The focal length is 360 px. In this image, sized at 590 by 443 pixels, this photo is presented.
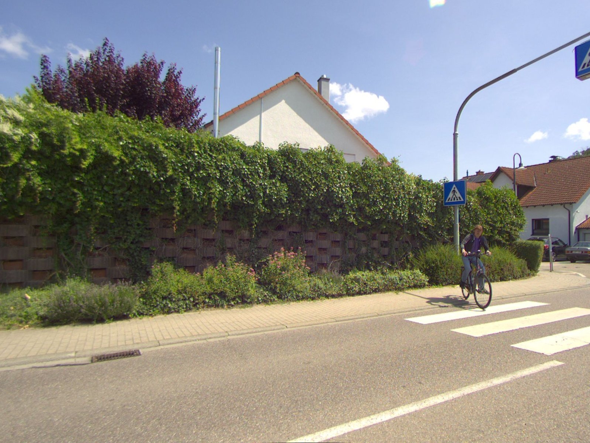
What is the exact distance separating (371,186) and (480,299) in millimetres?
3965

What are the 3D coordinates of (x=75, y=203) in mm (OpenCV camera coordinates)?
(-4082, -312, 6934)

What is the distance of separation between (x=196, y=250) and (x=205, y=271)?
1.04 m

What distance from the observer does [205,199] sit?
8.06m

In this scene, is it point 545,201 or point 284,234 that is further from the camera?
point 545,201

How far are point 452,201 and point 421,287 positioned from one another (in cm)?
335

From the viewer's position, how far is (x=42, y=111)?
21.7ft

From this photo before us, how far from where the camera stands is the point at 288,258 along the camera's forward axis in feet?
27.8

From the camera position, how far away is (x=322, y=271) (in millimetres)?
9570

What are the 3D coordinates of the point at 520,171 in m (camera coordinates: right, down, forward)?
(20.61, -4.33, 32.30)

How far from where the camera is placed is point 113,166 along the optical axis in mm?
7080

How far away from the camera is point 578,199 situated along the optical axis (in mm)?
27461

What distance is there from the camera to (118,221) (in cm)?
761

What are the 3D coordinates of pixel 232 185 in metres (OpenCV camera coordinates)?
(-1.38, -0.78, 8.22)

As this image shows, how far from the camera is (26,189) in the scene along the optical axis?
6.59m

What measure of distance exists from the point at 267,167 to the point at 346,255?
331cm

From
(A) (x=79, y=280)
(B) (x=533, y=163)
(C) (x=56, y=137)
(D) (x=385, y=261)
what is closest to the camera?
(C) (x=56, y=137)

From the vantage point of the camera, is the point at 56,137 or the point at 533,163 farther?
the point at 533,163

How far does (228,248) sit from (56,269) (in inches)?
134

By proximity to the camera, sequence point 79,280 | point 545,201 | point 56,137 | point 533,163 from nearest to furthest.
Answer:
point 56,137
point 79,280
point 545,201
point 533,163

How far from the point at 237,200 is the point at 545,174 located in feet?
108

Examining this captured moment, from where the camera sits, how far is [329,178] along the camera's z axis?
30.7 ft
